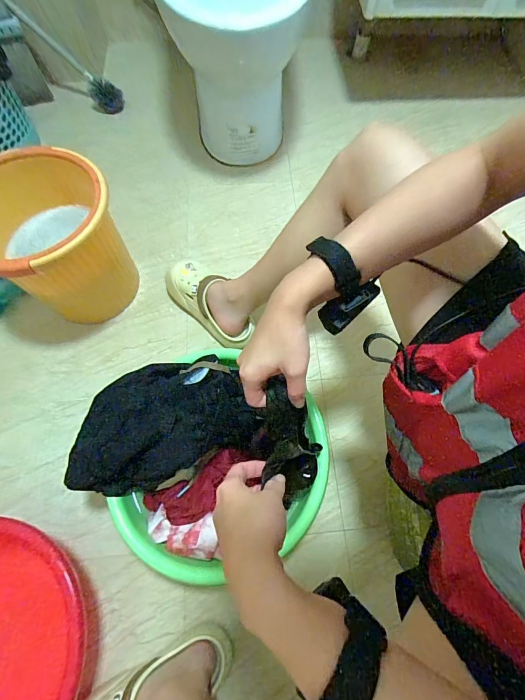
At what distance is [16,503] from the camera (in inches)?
27.11

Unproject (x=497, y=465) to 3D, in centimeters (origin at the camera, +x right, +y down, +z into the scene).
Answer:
(17.9, 8.7, 26.0)

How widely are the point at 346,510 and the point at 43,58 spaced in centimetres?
144.8

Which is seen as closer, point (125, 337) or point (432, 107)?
point (125, 337)

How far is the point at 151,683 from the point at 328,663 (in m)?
0.46

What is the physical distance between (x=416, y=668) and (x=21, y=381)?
32.94 inches

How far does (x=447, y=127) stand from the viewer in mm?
1021

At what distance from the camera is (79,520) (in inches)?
26.85

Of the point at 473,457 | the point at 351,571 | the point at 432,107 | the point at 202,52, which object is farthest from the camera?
the point at 432,107

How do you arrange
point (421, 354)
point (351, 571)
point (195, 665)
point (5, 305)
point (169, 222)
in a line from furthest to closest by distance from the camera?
point (169, 222), point (5, 305), point (351, 571), point (195, 665), point (421, 354)

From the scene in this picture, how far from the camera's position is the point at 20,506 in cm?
68.6

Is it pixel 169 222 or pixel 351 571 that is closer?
pixel 351 571

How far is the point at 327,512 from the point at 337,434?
148 millimetres

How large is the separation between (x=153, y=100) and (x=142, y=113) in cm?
11.6

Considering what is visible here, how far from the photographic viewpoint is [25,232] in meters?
0.73

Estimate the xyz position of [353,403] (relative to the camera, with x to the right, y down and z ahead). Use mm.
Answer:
(201, 115, 761)

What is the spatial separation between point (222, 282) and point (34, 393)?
0.46m

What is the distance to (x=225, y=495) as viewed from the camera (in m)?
0.30

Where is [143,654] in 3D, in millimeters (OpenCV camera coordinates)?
(-189, 488, 595)

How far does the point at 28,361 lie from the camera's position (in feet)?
2.60

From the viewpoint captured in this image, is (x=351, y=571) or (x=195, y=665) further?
(x=351, y=571)

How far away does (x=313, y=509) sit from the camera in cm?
53.9

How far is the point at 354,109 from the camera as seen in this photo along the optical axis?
3.407ft
